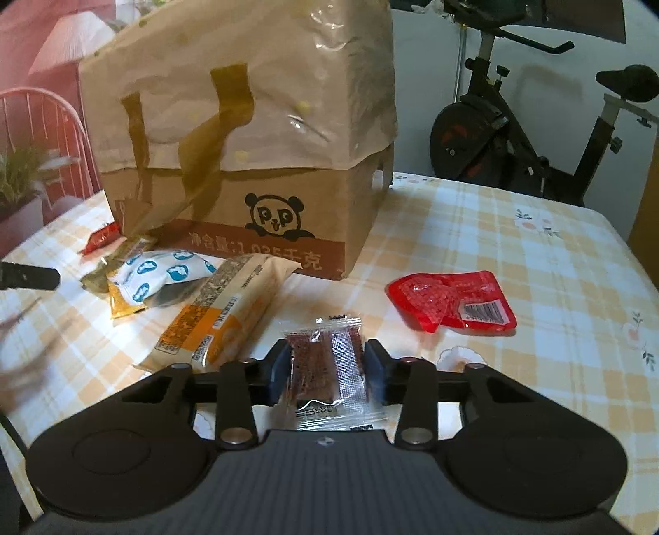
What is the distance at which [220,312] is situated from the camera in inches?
6.49

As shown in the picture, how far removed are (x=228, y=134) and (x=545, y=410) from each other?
211 mm

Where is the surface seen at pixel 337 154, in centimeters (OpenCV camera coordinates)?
(0.7, -6.9, 17.2)

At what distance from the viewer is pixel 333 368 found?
133 mm

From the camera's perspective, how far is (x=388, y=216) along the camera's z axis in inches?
12.33

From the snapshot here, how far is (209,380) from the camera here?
84 millimetres

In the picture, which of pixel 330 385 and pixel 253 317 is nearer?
pixel 330 385

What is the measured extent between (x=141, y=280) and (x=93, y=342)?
72 millimetres

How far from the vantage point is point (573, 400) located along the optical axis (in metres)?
0.124

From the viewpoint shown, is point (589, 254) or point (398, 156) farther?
point (398, 156)

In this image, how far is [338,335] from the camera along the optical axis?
0.479ft

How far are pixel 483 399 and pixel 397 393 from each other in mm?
30

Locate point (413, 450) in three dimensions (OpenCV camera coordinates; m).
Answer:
(0.018, 0.036, 0.053)

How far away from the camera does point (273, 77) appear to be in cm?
15.1

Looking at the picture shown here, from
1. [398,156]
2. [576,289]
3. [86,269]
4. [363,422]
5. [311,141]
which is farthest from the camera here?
[398,156]

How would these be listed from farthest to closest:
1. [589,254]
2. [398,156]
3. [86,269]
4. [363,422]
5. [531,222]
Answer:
[398,156] > [531,222] > [86,269] > [589,254] > [363,422]

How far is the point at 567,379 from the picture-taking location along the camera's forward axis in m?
0.136

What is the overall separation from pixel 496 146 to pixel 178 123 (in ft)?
3.987

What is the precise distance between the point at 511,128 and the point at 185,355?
1.261 metres

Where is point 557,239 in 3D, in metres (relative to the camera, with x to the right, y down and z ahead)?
(0.254, -0.035, 0.265)

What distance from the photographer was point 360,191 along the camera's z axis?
21.7cm

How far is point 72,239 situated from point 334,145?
418 mm
